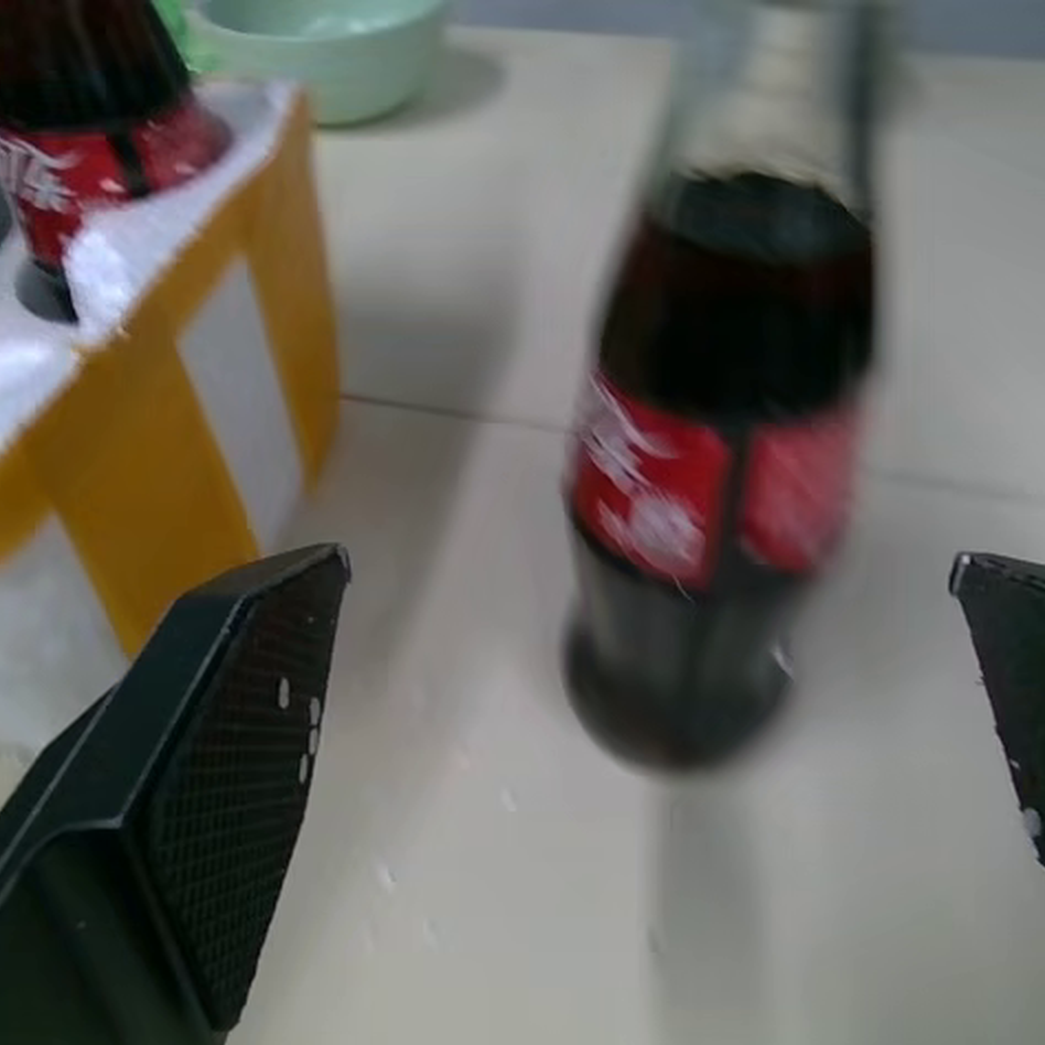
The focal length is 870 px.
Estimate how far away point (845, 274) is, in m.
0.137
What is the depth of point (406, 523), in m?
0.278
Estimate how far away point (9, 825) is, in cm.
5.7
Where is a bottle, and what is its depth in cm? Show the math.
Position in the image: (717, 419)
Endpoints: (593, 358), (861, 398)
Span in the image = sqrt((861 - 593)^2 + (398 - 358)^2) = 271 px
True span ≈ 4.7 cm
Distance from the camera = focal length * true span / span in the image = 870 * 4.7 / 271 = 15.1 cm
